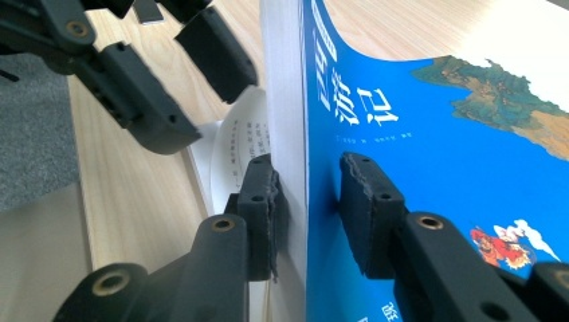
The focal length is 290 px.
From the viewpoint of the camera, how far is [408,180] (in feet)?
0.598

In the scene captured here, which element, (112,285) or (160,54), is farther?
(160,54)

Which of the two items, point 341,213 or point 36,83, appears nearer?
point 341,213

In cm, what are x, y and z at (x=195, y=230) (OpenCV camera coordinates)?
(-4.5, 3.5, 14.7)

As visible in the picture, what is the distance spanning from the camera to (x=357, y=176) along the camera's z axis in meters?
0.087

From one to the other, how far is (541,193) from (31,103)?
4.649ft

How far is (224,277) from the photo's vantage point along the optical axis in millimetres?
51

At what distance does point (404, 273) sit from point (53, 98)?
1389mm

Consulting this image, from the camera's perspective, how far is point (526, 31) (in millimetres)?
351

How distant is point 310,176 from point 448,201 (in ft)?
0.428

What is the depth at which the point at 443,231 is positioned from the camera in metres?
0.063

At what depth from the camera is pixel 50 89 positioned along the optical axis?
1121 millimetres

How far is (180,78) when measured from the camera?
0.223 meters

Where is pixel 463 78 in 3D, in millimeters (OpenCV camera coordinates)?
(155, -71, 250)

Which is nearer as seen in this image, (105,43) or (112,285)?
(112,285)

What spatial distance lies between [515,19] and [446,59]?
20.2 centimetres

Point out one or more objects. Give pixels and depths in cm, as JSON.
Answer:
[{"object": "blue cover", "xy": [428, 134], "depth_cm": 21.0}]

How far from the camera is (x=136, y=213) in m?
0.149
